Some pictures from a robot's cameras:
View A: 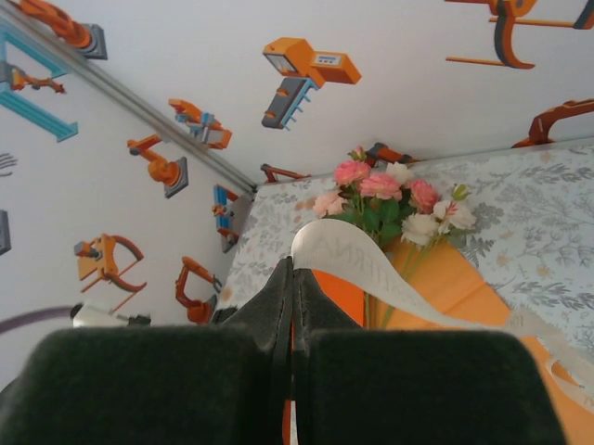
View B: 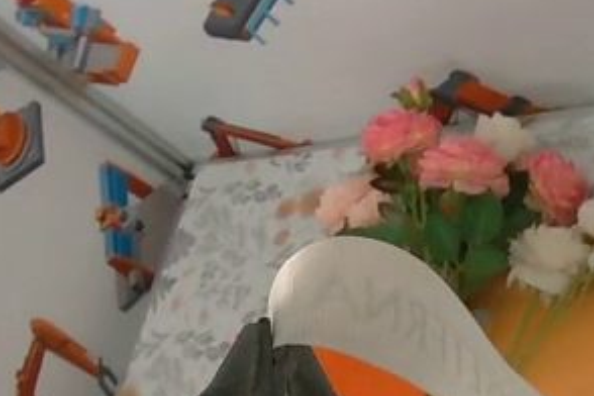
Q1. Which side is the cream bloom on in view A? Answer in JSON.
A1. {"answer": "right"}

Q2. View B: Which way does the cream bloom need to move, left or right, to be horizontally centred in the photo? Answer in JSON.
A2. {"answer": "left"}

